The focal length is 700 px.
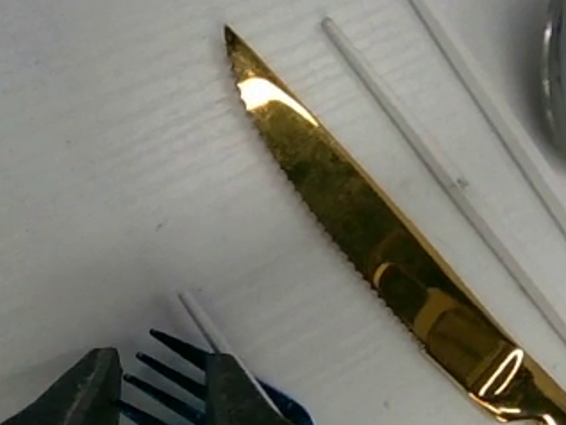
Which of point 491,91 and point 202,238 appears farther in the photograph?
point 491,91

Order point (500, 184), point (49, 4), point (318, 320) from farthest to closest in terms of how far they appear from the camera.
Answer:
1. point (500, 184)
2. point (318, 320)
3. point (49, 4)

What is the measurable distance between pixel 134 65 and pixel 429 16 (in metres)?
0.07

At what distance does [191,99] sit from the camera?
0.509 feet

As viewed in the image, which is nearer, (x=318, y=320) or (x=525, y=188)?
(x=318, y=320)

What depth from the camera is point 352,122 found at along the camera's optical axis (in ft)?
0.56

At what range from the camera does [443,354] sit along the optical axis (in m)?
0.18

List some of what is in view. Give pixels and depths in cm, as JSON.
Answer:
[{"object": "blue fork", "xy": [168, 400], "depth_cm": 15.0}]

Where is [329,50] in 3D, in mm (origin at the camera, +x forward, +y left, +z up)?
(169, -10, 37)

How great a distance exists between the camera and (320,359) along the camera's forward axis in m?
0.17

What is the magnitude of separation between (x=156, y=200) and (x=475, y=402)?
9.8 centimetres

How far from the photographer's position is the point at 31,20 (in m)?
0.14

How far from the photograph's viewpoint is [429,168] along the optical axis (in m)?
0.18

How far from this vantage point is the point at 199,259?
15.5 cm

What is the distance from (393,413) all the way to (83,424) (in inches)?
3.76

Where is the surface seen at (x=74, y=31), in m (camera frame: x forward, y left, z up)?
(0.145, 0.044, 0.038)

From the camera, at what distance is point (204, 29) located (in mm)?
157

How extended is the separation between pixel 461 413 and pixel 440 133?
0.233ft
